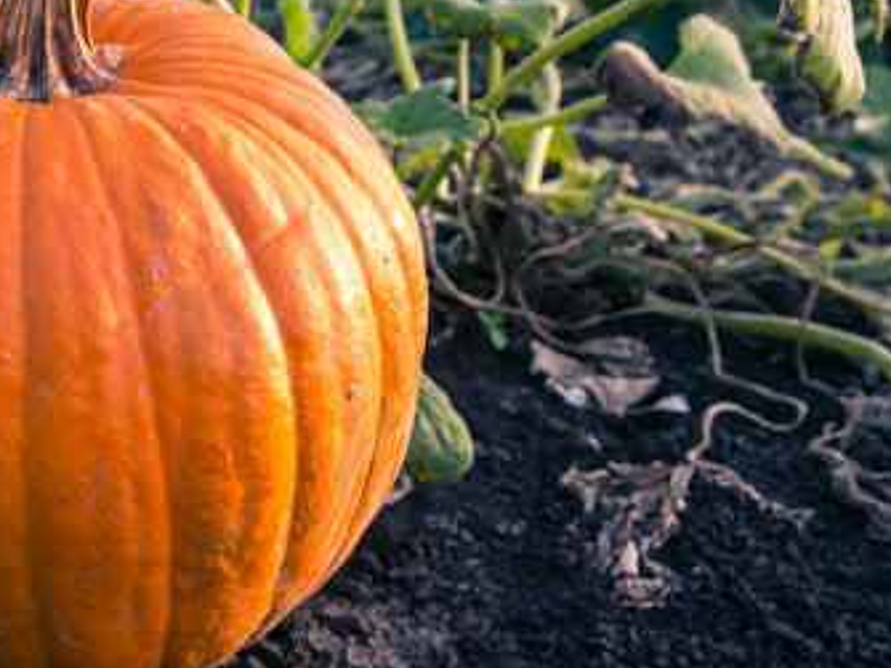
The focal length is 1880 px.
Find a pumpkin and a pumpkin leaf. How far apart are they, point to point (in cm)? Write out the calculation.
Pumpkin: pixel (49, 334), depth ~ 75.1 cm
Pumpkin leaf: pixel (700, 89), depth ~ 102.8 cm
Gap in the image plane ~ 35.8 cm
Depth gap = 102.8 - 75.1 = 27.7 cm
Total distance = sqrt(gap in the image plane**2 + depth gap**2) = sqrt(35.8**2 + 27.7**2) = 45.3 cm
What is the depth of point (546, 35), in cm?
102.4
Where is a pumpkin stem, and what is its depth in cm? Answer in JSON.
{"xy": [46, 19], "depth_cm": 83.1}
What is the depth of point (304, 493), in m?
0.799
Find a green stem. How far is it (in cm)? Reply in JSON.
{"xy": [759, 248], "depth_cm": 123.7}
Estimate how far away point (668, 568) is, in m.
0.994
